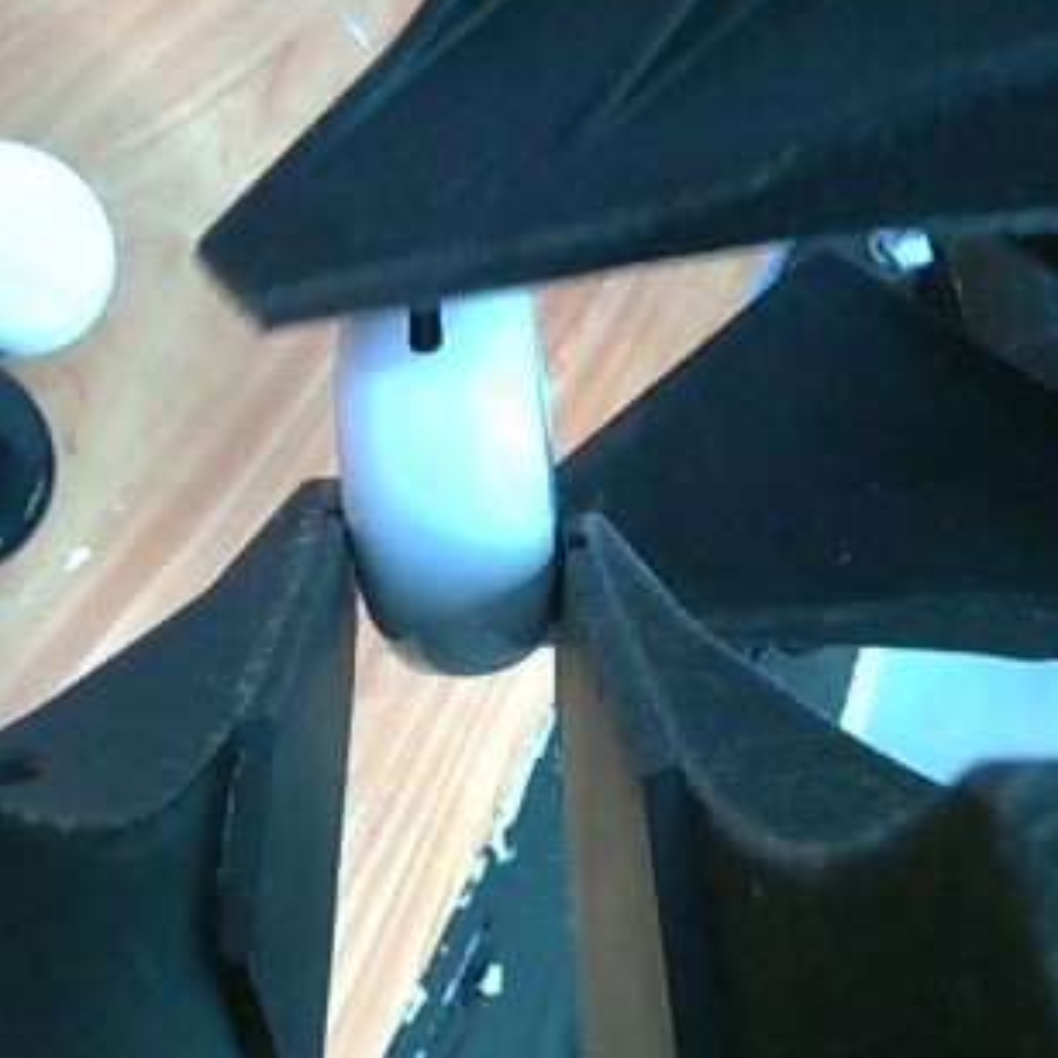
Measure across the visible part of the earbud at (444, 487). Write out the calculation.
True size ≈ 1.9 cm
Edges: (342, 495), (552, 479)
Size in the image = √((552 − 342)² + (495 − 479)²) = 211 px
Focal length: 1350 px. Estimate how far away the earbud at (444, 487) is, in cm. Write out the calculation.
Depth = focal length × true size ÷ size in the image = 1350 × 1.9 ÷ 211 = 12.2 cm
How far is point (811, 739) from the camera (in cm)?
8.2
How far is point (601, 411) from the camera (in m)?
0.445
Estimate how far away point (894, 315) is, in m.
0.184
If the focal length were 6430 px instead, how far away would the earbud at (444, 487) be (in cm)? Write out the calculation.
Depth = focal length × true size ÷ size in the image = 6430 × 1.9 ÷ 211 = 57.9 cm
